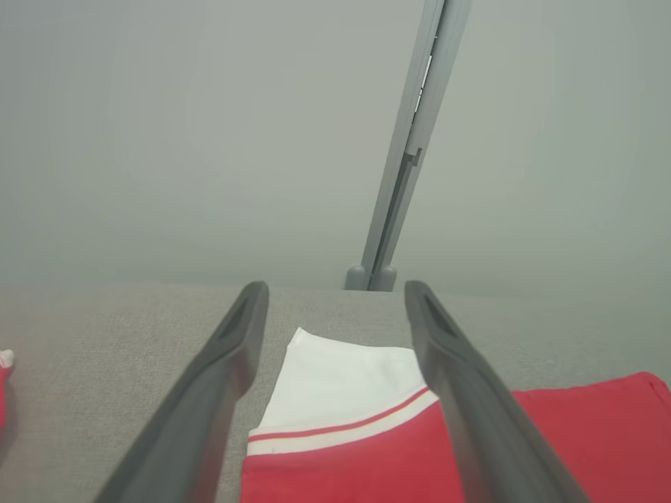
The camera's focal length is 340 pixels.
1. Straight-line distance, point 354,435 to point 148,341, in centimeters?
19.5
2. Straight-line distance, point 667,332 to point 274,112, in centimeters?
69.5
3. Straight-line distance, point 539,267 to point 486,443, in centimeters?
86.9
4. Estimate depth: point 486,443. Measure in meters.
0.058
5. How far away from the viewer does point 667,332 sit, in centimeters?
48.0
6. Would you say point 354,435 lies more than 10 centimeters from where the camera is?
yes
